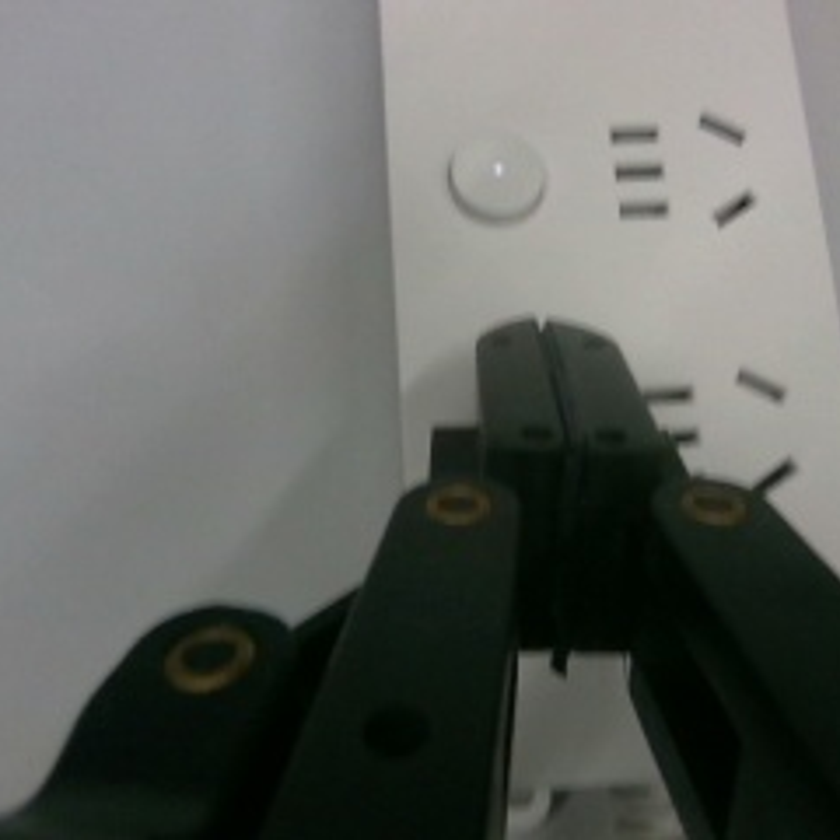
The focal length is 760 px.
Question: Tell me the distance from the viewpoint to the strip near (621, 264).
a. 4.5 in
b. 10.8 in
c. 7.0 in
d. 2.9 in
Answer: a.

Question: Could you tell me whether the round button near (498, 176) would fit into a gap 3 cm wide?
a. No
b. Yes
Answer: b.

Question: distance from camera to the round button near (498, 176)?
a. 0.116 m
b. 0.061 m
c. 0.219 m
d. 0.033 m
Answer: a.

